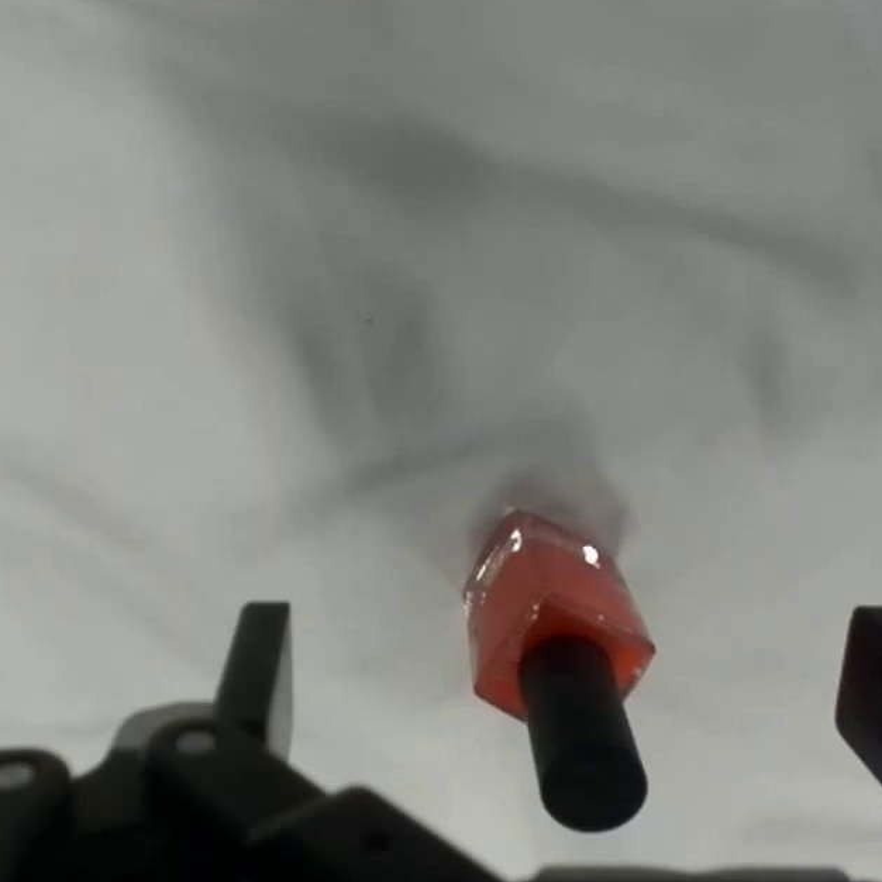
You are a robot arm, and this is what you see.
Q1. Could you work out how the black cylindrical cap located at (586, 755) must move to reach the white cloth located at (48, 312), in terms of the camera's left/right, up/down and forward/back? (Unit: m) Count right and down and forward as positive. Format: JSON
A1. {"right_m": -0.10, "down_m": -0.08, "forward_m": 0.05}

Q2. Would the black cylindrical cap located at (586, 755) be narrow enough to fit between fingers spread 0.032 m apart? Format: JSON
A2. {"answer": true}

